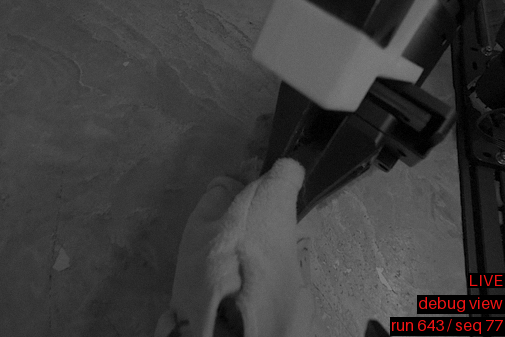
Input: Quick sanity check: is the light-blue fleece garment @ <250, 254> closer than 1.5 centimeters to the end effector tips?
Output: no
